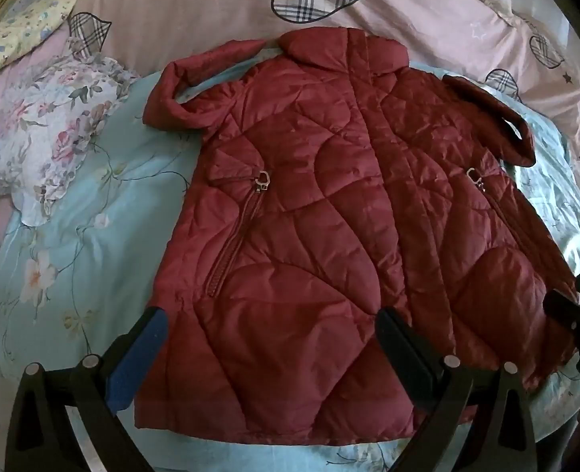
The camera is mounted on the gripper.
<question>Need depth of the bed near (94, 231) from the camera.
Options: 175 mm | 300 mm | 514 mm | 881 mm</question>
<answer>300 mm</answer>
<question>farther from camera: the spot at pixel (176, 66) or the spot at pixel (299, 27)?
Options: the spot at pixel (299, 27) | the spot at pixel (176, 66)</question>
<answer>the spot at pixel (299, 27)</answer>
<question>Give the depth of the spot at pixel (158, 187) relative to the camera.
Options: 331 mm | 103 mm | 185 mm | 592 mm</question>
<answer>331 mm</answer>
